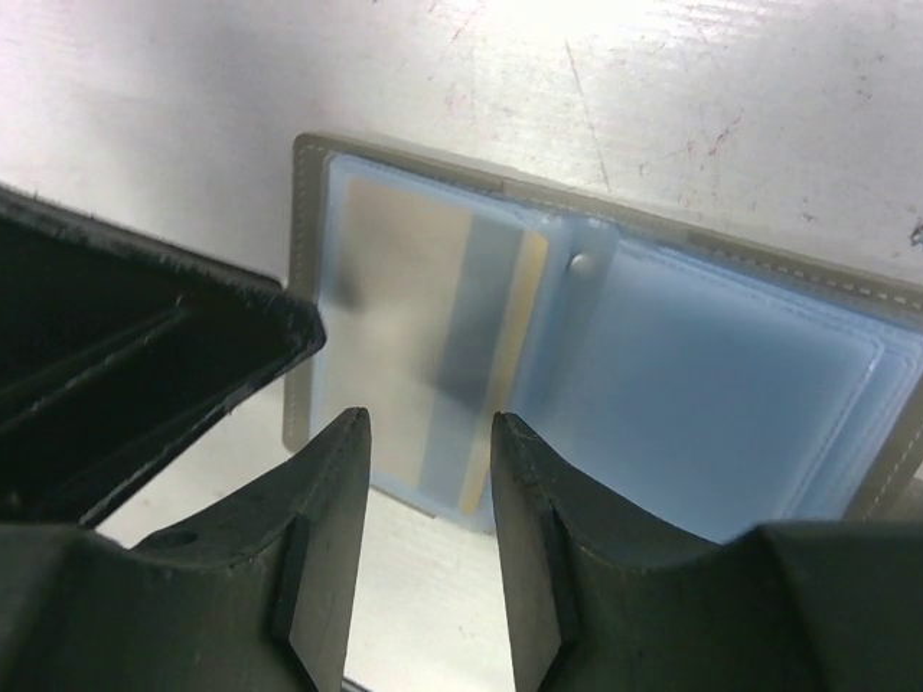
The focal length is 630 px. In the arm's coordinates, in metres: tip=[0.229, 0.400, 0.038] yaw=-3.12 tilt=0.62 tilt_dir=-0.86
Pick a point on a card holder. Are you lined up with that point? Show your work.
Card holder: at (744, 375)
Spot straight below the gripper: (463, 383)
Offset right in the picture ≈ 0.066 m
Offset up in the picture ≈ 0.018 m
Picture right, in the arm's axes = (cos(yaw), sin(yaw)) = (cos(-3.12), sin(-3.12)) = (-1.000, -0.022)
Picture up, in the arm's axes = (-sin(yaw), cos(yaw)) = (0.022, -1.000)
Move = offset right × picture right + offset up × picture up = 0.066 × (-1.000, -0.022) + 0.018 × (0.022, -1.000) = (-0.066, -0.019) m
Target = tip + move = (0.229, 0.400) + (-0.066, -0.019) = (0.163, 0.381) m
Length of the move = √((-0.066)² + (-0.019)²) = 0.069 m
Lined up (within 0.02 m)? 0.069 ≥ 0.02, so no
